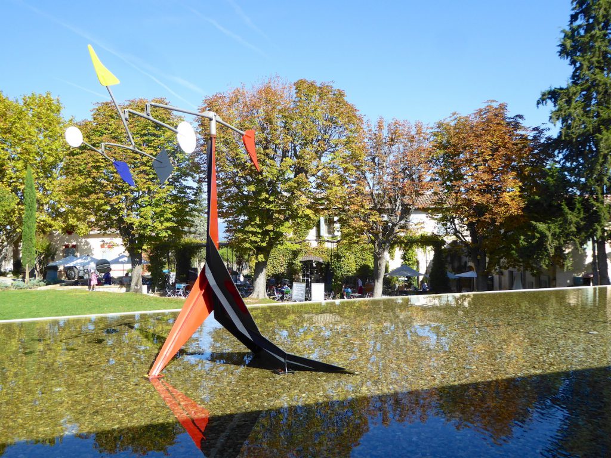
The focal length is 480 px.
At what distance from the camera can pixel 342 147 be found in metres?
24.3

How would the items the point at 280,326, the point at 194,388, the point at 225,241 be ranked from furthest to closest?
the point at 225,241
the point at 280,326
the point at 194,388

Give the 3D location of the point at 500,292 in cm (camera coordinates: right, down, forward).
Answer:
(862, 281, 2108)

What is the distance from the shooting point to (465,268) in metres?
38.3

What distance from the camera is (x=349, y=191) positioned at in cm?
2392

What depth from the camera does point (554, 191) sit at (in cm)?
2486

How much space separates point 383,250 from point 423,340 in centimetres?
1456

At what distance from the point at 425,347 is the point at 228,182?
15.7 meters

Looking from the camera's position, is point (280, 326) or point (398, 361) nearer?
point (398, 361)

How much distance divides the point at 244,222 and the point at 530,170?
16.0 meters

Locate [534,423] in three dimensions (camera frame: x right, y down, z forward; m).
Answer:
(2.59, 2.20, 5.39)

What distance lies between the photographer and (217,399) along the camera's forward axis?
254 inches

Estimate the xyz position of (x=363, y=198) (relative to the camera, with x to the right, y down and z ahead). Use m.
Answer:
(2.90, -1.52, 24.02)

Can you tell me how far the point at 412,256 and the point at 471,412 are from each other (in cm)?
2965

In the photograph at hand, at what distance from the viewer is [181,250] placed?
3275 centimetres

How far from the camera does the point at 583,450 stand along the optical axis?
465 centimetres

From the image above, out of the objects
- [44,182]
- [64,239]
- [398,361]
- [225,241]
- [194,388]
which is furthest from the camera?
[64,239]

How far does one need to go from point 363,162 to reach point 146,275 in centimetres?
2388

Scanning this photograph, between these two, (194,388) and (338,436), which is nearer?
(338,436)

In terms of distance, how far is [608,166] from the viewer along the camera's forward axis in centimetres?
2377

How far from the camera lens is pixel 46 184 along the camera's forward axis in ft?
110

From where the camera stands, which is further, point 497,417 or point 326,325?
point 326,325

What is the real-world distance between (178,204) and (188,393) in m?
21.5
